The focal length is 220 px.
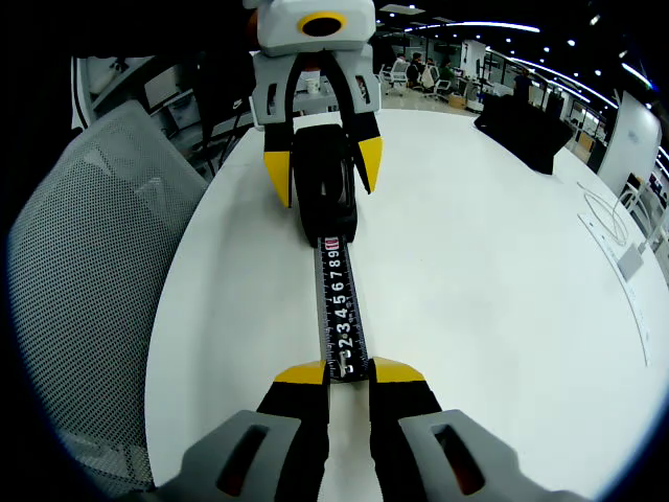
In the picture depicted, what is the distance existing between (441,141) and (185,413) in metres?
0.49

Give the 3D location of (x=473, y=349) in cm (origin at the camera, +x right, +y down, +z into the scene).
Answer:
(8.8, 6.3, 12.3)

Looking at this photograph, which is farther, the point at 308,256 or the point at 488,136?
the point at 488,136

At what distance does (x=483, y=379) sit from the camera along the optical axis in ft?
0.36

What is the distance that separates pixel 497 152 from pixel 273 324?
46.8 centimetres

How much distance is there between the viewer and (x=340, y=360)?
0.12m

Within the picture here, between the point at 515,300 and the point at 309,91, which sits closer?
the point at 515,300

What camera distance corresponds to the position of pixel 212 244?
19.9 cm

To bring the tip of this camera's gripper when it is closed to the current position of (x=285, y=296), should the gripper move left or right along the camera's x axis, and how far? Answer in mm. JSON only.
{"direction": "left", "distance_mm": 46}

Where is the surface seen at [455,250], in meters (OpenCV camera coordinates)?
(0.098, -0.005, 0.177)

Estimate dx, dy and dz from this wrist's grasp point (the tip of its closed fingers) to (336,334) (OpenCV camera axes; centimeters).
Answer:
(-0.8, -1.5, 0.3)

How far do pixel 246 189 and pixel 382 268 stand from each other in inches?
7.90

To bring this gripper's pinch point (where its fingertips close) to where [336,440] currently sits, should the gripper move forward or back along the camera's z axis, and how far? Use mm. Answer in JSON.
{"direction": "back", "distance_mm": 30}

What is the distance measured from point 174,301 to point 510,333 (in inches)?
11.16

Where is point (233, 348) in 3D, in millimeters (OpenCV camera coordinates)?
(-77, 65, 133)

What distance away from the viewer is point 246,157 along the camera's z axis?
0.33m

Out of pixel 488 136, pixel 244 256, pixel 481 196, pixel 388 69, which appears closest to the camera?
pixel 244 256

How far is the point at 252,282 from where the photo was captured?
0.17 meters

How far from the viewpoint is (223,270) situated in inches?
6.96

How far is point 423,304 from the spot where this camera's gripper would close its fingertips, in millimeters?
64

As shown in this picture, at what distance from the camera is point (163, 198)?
0.676 feet

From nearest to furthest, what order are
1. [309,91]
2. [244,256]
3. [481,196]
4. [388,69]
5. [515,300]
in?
1. [515,300]
2. [244,256]
3. [481,196]
4. [309,91]
5. [388,69]

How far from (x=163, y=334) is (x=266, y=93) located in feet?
0.70

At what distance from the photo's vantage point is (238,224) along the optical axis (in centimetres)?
21.4

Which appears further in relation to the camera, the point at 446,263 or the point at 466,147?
the point at 466,147

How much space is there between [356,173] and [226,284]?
19.4 centimetres

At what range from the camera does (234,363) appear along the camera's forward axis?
0.414 ft
